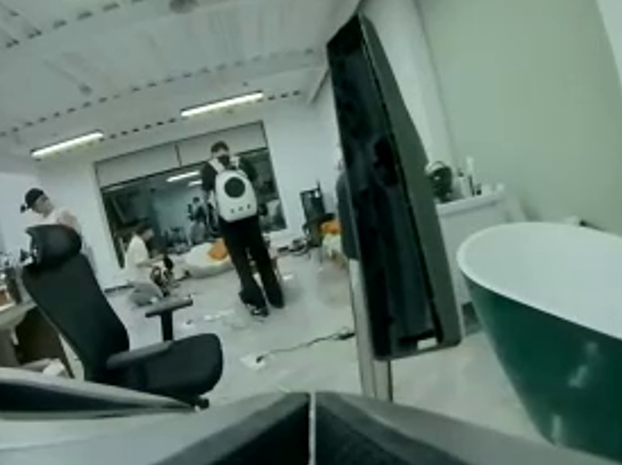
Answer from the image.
**Question:** narrower than 10 cm, the display screen at (389, 191)?
[A] No
[B] Yes
**Answer:** [B]

**Question:** i need the depth for the display screen at (389, 191)
[A] 10.1 cm
[B] 2.4 cm
[C] 4.9 cm
[D] 21.0 cm
**Answer:** [D]

